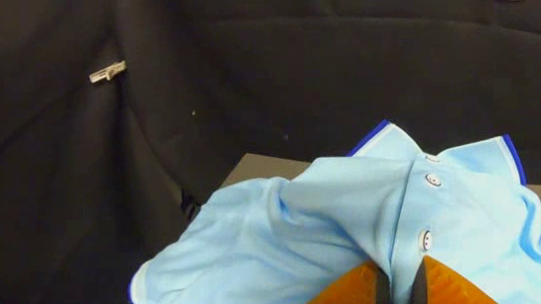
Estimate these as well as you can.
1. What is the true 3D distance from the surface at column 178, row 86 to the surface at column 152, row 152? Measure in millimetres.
238 mm.
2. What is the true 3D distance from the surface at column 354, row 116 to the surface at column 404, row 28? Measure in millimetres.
284 mm.
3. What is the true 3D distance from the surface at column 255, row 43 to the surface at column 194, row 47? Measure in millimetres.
206 mm.
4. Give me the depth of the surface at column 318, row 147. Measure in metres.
0.886 m.
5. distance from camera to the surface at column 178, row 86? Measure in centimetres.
93.5 cm.
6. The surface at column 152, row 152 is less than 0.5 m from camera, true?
No.
